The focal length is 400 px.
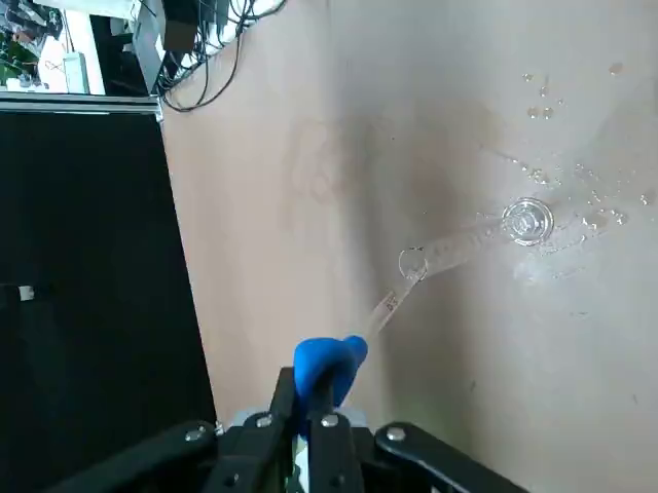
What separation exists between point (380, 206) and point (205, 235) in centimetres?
71.8

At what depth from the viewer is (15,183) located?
41.98 inches

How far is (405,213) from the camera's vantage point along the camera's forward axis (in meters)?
0.631

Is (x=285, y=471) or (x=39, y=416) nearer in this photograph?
(x=285, y=471)

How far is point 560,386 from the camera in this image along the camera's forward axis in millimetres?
502

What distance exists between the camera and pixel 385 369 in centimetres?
73.5

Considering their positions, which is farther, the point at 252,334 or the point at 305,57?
the point at 252,334

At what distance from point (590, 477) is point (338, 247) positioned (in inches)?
19.77

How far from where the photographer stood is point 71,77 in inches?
76.48

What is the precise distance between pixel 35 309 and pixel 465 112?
119.7 centimetres

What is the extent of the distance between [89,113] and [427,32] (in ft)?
3.513

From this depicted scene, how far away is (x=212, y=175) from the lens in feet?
3.608

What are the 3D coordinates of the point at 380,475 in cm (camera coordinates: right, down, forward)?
(1.3, 5.7, 10.0)

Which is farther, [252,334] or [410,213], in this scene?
[252,334]

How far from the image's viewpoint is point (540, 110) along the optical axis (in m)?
0.457

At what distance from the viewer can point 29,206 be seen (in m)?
1.086

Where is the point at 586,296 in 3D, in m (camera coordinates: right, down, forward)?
(0.298, 0.056, 0.459)
